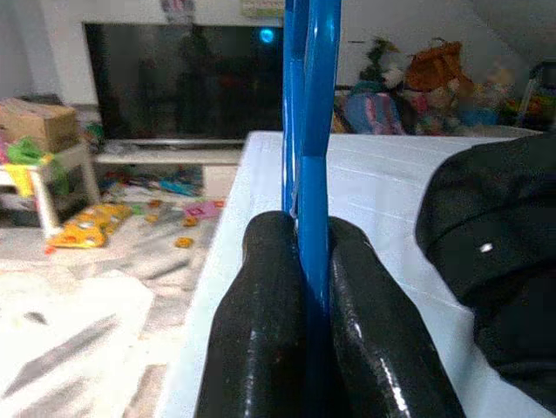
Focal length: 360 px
camera-to-surface at [87, 344] distance: 45.1 in
estimated depth of the surface at [35, 388]: 39.6 in
the surface at [125, 366] z-depth: 41.6 in
range to the surface at [539, 260]: 6.9 in
